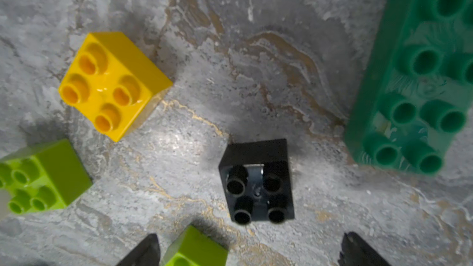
Operator: Approach-axis distance from fingertips to the black brick located at (257, 181), please.
Robot: 1.3 centimeters.
Operator: Report the distance the lime brick located at (192, 264) lies ahead of the fingertips along the gripper's heading.
Robot: 1.3 centimeters.
Operator: In which direction and by how much should the end effector translate sideways to align with the lime brick located at (192, 264)?
Robot: 3.6 centimeters left.
Operator: Check whether the end effector's approach axis comes within 1.1 centimeters of the black brick located at (257, 181). Write 1 for yes and 0 for no.
Robot: 0
